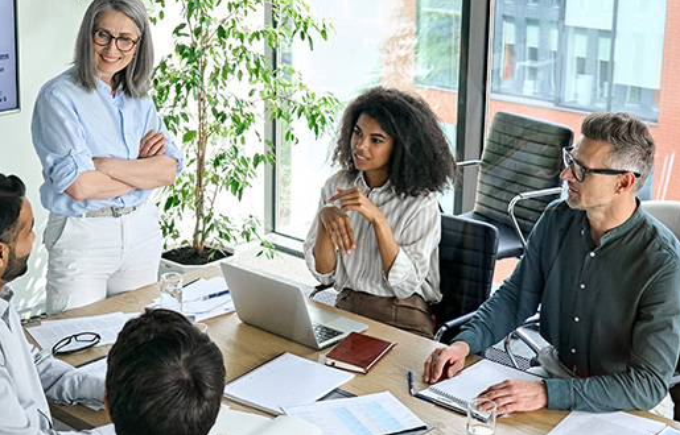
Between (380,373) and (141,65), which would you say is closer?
(380,373)

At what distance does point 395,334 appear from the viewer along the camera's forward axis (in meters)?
3.03

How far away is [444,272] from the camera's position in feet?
11.5

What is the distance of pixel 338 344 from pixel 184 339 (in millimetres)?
1185

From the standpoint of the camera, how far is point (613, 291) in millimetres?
2870

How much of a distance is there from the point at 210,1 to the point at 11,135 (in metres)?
1.15

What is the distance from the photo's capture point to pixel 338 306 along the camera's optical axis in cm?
343

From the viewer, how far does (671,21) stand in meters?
4.58

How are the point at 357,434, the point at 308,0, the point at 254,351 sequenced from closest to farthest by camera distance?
the point at 357,434 < the point at 254,351 < the point at 308,0

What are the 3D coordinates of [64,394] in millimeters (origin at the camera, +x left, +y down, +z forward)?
(693, 447, 2567)

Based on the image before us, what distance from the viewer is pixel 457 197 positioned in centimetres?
549

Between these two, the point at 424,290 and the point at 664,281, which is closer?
the point at 664,281

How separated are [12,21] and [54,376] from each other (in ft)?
8.41

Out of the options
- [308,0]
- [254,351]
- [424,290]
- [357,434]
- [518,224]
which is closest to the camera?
[357,434]

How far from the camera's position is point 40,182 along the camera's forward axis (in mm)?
4970

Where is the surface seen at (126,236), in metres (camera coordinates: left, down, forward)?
(0.77, 0.07, 3.68)

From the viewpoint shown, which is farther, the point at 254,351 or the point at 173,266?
the point at 173,266

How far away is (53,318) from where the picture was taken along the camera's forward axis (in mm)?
3069

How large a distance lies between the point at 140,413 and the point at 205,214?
12.5ft

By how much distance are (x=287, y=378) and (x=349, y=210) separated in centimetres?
74

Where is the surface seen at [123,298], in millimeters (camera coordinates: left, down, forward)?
(687, 258, 3257)

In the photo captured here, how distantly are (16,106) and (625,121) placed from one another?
2979 millimetres

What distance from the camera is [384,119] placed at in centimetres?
337
